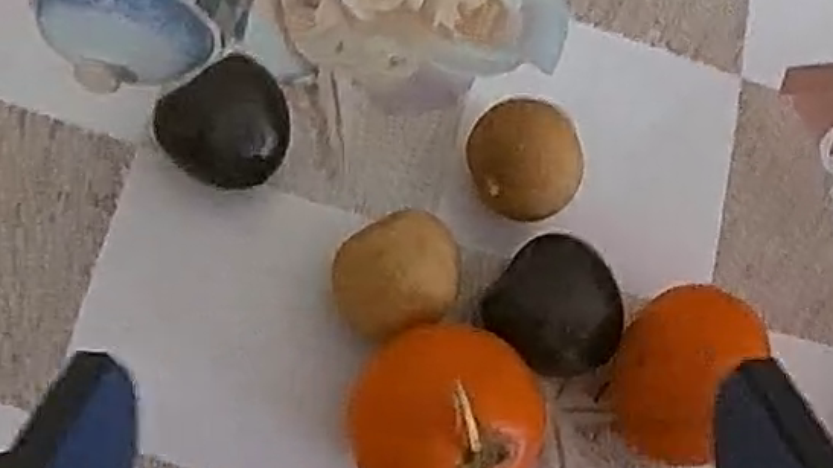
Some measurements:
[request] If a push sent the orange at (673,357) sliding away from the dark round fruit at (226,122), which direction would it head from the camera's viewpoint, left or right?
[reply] right
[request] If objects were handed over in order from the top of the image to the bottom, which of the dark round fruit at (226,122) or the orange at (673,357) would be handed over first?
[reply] the dark round fruit
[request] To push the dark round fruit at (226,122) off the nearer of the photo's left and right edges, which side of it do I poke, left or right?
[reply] right
